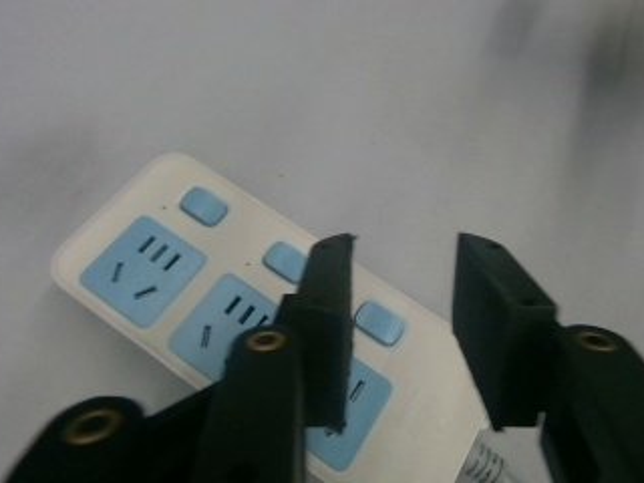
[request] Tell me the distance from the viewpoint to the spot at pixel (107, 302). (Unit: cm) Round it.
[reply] 17
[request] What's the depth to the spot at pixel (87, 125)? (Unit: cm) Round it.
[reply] 23
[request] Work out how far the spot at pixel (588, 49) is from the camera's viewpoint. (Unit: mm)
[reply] 266
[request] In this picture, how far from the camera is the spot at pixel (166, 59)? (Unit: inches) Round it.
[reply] 10
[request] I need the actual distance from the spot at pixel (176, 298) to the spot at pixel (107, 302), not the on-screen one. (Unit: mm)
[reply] 24
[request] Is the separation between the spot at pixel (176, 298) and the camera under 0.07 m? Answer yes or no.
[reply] No
